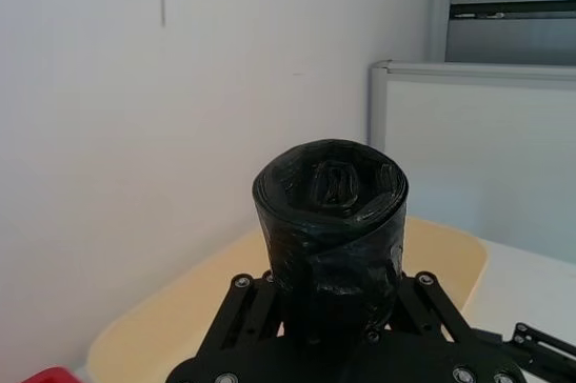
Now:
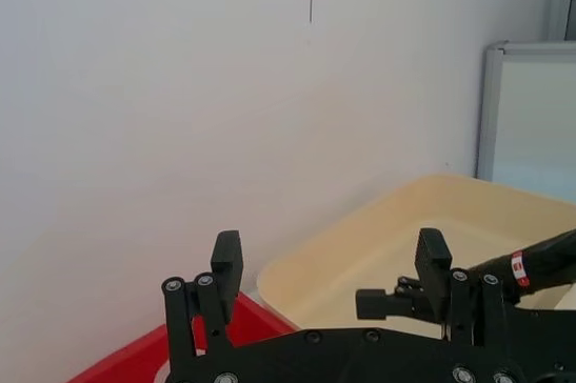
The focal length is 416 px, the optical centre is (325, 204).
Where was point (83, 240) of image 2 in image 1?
out of view
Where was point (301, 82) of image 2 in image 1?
[155, 100]
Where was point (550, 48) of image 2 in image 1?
[431, 69]
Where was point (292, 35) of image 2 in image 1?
[139, 43]
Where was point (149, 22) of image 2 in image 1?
out of view
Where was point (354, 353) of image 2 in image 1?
on the gripper
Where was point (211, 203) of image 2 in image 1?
[31, 254]
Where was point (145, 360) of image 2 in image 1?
out of view
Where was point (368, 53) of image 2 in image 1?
[239, 67]
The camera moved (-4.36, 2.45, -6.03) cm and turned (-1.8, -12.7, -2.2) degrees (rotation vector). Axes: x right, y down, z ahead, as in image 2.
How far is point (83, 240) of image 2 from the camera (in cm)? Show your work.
In image 1: out of view, so can't triangulate
Estimated depth ≈ 37.7 cm
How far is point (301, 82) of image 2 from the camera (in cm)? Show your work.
In image 1: (155, 100)
Lens distortion: small
With the camera's turn undone = (155, 100) rotated by (1.8, 12.7, 2.2) degrees = (258, 88)
Disparity in x = 258 - 301 = -43 px
Pixels from centre = 258 - 325 = -67 px
Depth = (focal length · move right - pixels from centre · move ahead) / disparity = (416 · (-4.36) - (-67) · (-6.03)) / (-43) = (-1813.76 - 404.01) / (-43) = -2217.77 / (-43) = 51.6 cm
